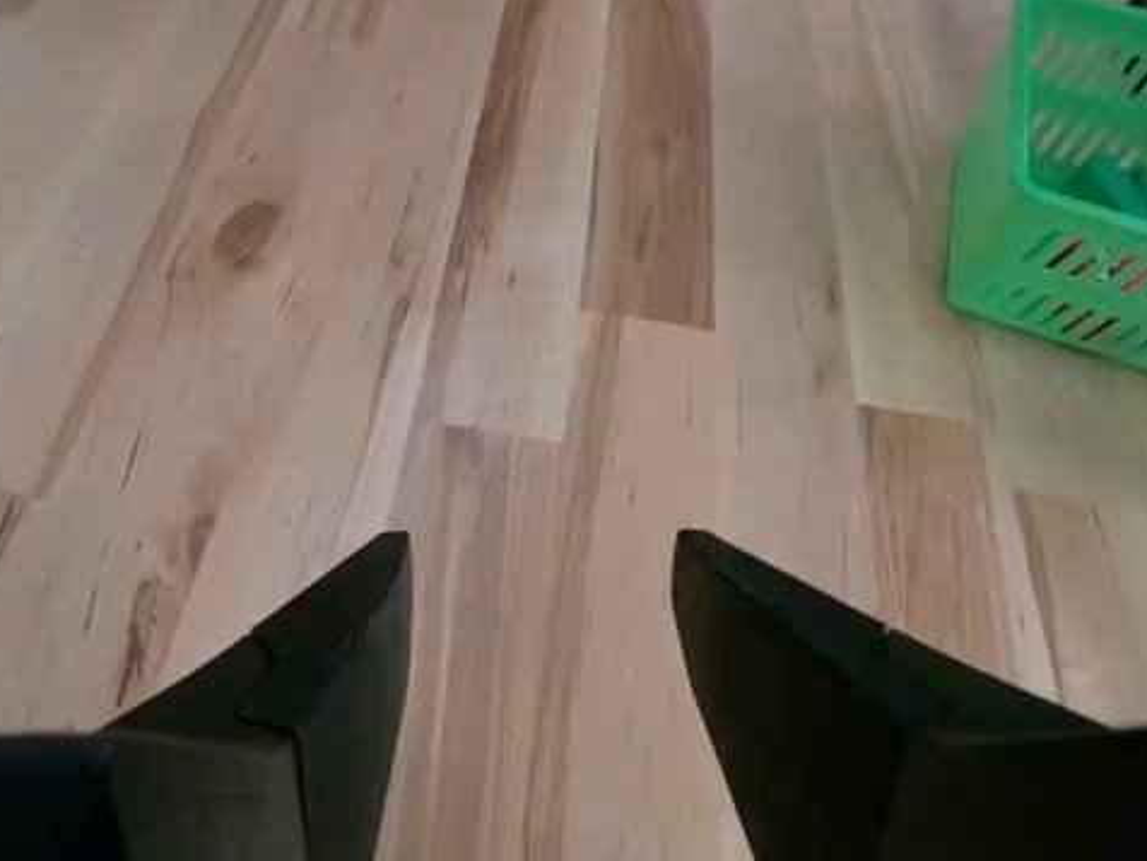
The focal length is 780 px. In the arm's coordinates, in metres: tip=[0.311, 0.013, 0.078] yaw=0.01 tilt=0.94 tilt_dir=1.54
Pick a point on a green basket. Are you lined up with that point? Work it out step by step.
Green basket: pixel (1068, 206)
Going straight down, the gripper lands at: (507, 716)
Error right in the image ≈ 0.148 m
Error up in the image ≈ 0.121 m
Image right, in the arm's axes = (cos(yaw), sin(yaw)) = (cos(0.01), sin(0.01)) = (1.000, 0.010)
Image up, in the arm's axes = (-sin(yaw), cos(yaw)) = (-0.010, 1.000)
Move = error right × image right + error up × image up = 0.148 × (1.000, 0.010) + 0.121 × (-0.010, 1.000) = (0.147, 0.122) m
Target = tip + move = (0.311, 0.013) + (0.147, 0.122) = (0.458, 0.135) m
Length of the move = √(0.147² + 0.122²) = 0.191 m
Lined up (within 0.02 m)? 0.191 ≥ 0.02, so no
